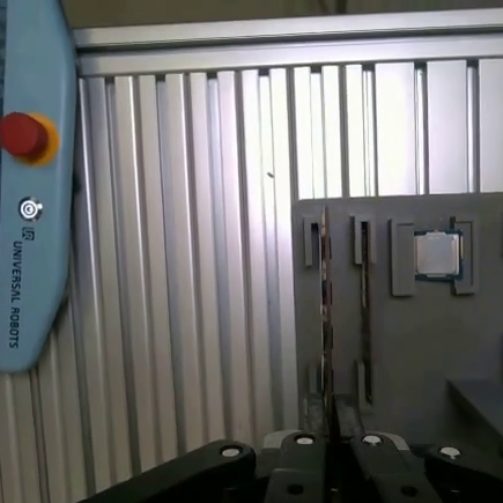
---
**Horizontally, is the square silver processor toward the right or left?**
right

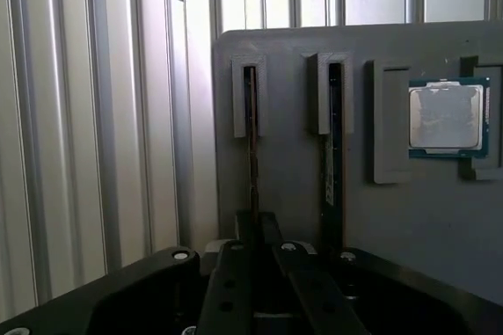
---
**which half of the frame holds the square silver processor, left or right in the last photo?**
right

